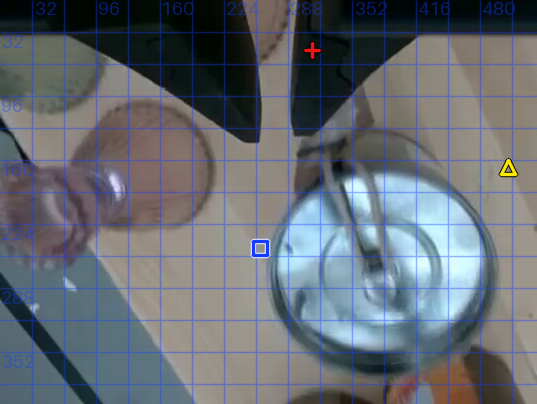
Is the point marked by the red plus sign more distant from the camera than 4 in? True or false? false
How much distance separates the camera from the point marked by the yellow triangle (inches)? 13.2
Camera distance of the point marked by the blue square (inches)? 9.4
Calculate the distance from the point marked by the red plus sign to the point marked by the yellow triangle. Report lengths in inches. 13.2
